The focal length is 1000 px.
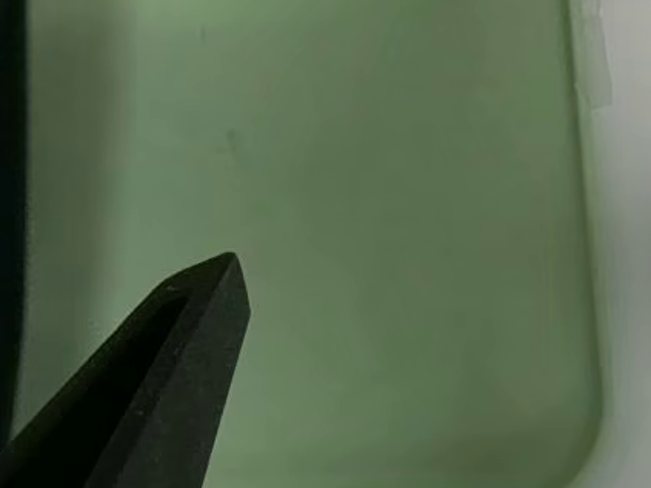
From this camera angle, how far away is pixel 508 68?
0.274 metres

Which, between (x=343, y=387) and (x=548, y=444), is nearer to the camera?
(x=548, y=444)

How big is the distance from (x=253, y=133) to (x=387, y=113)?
42 millimetres

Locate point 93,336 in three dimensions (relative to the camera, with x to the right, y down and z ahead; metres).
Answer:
(-0.069, 0.029, 0.327)

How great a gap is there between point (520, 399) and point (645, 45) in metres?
0.101

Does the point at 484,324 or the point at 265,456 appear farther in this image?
the point at 265,456

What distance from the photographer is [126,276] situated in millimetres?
323

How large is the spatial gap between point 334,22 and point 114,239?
95mm

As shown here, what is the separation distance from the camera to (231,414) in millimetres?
305

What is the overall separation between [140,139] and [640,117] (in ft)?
0.495

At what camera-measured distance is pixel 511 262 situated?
0.888 feet

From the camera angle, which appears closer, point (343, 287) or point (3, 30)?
point (3, 30)

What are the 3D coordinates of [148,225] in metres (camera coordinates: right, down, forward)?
(-0.051, -0.005, 0.320)

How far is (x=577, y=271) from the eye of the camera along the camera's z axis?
262 mm

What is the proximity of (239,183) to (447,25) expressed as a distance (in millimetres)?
77

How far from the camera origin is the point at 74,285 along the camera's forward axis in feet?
1.084

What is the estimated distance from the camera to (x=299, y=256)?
29.8cm

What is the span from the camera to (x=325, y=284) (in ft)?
0.965

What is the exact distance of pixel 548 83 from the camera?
0.269 metres

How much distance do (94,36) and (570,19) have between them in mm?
148

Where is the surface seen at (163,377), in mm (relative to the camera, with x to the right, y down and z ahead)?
(-15, 13, 99)
